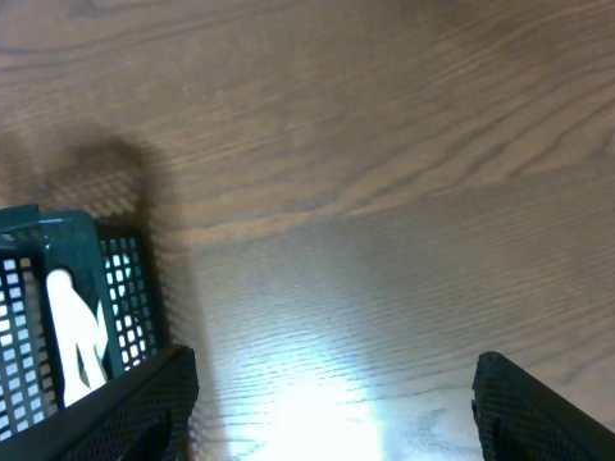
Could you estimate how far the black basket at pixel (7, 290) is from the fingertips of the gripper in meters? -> 0.380 metres
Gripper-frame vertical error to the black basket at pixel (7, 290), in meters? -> 0.123 metres down
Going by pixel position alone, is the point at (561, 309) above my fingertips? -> yes
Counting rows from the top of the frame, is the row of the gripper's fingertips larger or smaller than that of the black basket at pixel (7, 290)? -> larger
